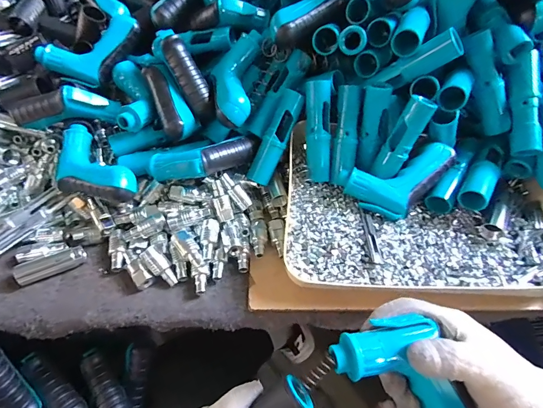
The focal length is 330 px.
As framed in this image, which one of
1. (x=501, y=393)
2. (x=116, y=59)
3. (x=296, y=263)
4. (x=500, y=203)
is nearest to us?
(x=501, y=393)

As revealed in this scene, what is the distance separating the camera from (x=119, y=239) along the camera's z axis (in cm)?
40.8

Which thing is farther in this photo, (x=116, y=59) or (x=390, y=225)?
(x=116, y=59)

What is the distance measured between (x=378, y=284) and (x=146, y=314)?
10.02 inches

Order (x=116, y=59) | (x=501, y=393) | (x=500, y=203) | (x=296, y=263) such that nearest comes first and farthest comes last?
(x=501, y=393), (x=296, y=263), (x=500, y=203), (x=116, y=59)

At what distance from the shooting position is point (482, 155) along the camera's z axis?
426mm

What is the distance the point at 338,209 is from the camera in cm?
39.4

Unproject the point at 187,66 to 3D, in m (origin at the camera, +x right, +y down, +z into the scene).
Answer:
(-0.107, -0.174, 0.420)

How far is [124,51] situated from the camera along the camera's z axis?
1.572ft

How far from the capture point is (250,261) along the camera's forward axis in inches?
15.87

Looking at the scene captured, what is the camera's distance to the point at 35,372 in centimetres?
43.8

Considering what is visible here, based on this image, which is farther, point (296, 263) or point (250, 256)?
point (250, 256)

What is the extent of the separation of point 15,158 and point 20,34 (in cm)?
20.2

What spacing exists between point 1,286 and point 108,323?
0.131 metres

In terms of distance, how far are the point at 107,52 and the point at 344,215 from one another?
0.398m

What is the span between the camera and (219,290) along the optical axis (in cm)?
38.6

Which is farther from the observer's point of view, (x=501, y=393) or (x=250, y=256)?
(x=250, y=256)

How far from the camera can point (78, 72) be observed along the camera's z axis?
0.465 m

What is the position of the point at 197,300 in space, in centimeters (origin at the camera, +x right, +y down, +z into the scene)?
(-8.4, 11.0, 37.7)

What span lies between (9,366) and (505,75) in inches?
26.81

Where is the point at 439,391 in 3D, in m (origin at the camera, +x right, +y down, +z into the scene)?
(0.131, 0.146, 0.258)

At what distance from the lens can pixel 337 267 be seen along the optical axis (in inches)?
13.94

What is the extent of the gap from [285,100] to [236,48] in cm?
10.1
